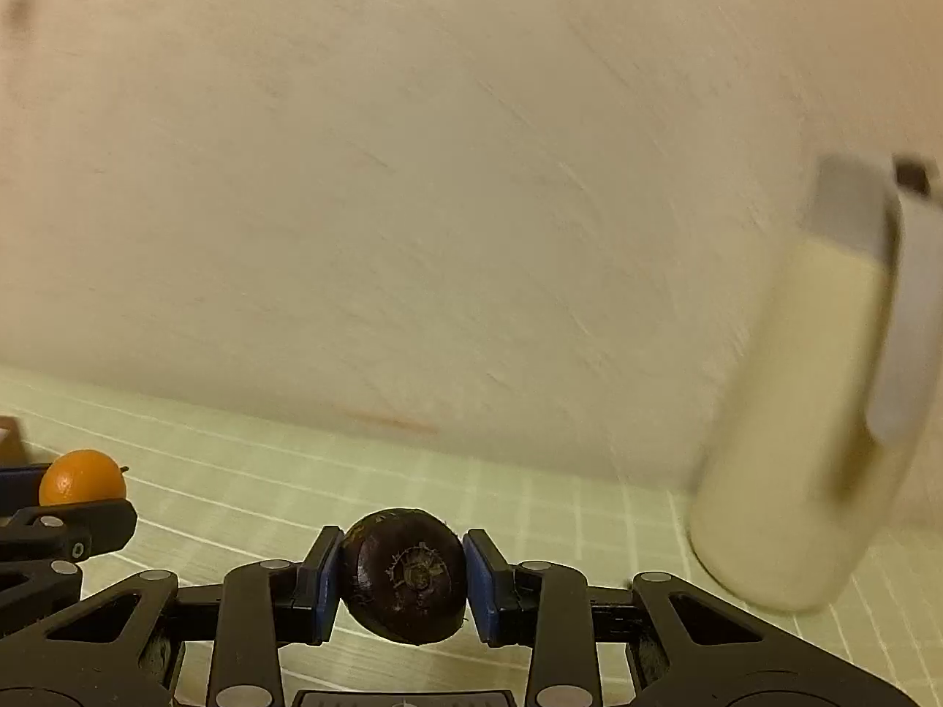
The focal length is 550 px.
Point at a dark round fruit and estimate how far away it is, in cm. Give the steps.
Position in the image: (403, 566)
Opposite edges: (402, 509), (402, 642)
Size in the image = 642 - 509 = 133 px
Actual size: about 3.2 cm
Distance = focal length * actual size / size in the image = 550 * 3.2 / 133 = 13.2 cm
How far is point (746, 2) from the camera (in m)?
0.23
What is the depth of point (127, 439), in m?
0.40
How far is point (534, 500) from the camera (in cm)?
37.3
